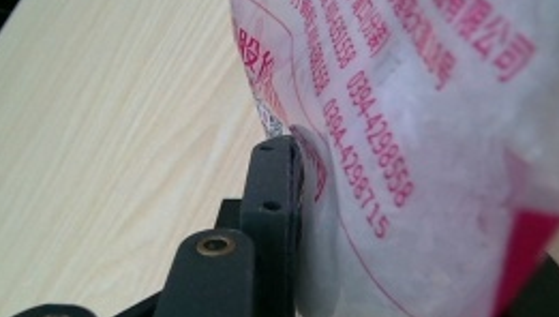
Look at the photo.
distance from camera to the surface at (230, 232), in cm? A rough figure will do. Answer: Roughly 8cm
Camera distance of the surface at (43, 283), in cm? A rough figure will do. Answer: Roughly 23cm
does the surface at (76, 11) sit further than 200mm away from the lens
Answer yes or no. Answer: Yes
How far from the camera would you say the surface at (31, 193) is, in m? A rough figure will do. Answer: Roughly 0.28m
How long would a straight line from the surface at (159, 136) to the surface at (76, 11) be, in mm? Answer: Roughly 186mm
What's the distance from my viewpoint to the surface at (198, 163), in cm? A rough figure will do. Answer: Roughly 20cm
